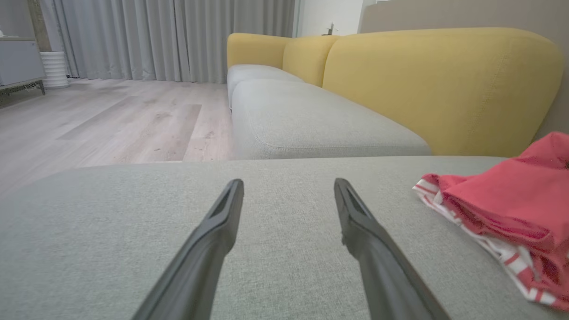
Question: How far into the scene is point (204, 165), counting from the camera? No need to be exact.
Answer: ~37 centimeters

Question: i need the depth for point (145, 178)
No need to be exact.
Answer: ~32 centimeters

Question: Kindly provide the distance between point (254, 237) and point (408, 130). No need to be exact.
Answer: ~69 centimeters

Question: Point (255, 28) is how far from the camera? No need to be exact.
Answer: ~326 centimeters

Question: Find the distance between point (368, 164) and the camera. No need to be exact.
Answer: ~40 centimeters

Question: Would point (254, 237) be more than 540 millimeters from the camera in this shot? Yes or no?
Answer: no

